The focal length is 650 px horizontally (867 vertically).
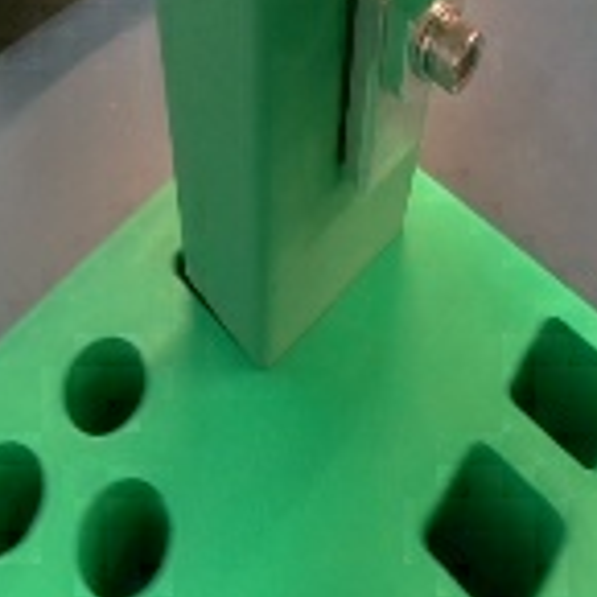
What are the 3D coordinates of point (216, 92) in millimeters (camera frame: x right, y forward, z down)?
(-16, 121, -29)

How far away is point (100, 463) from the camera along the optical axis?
0.519ft

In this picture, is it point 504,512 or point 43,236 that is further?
point 43,236

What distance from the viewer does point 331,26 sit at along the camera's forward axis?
0.12 meters

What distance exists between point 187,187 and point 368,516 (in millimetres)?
72

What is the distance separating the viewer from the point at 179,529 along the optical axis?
15.2 cm

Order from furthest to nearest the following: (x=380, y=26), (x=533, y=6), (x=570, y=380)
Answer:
(x=533, y=6), (x=570, y=380), (x=380, y=26)

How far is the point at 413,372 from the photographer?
17.2cm

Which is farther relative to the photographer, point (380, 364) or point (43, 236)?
point (43, 236)

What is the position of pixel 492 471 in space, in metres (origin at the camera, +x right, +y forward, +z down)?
(0.050, 0.168, 0.033)

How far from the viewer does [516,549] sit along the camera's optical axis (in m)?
0.17

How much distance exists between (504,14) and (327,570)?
0.25m

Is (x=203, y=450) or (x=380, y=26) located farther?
(x=203, y=450)

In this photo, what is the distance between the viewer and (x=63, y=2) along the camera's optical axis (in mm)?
314

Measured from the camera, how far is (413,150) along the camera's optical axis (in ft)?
0.53

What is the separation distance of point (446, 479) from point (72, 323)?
0.337ft

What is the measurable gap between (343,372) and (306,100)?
6.8 centimetres

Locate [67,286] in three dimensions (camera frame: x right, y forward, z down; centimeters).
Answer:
(-6.5, 18.0, -0.3)

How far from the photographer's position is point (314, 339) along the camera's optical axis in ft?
0.58

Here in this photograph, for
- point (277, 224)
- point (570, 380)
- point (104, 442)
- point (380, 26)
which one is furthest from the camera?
point (570, 380)

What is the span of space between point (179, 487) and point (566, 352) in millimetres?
111

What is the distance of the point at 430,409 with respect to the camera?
0.17m

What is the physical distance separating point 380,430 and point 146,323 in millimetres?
66
